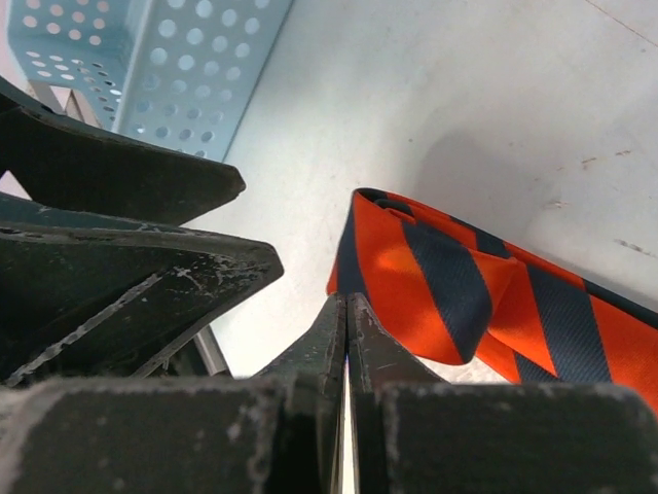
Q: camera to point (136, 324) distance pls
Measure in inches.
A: Approximately 5.3 inches
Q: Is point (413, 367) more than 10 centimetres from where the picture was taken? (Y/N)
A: N
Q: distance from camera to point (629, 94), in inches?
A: Approximately 5.9 inches
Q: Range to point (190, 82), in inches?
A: Approximately 9.9 inches
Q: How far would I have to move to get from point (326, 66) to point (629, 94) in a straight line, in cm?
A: Approximately 15.1 centimetres
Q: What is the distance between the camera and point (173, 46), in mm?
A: Approximately 230 millimetres
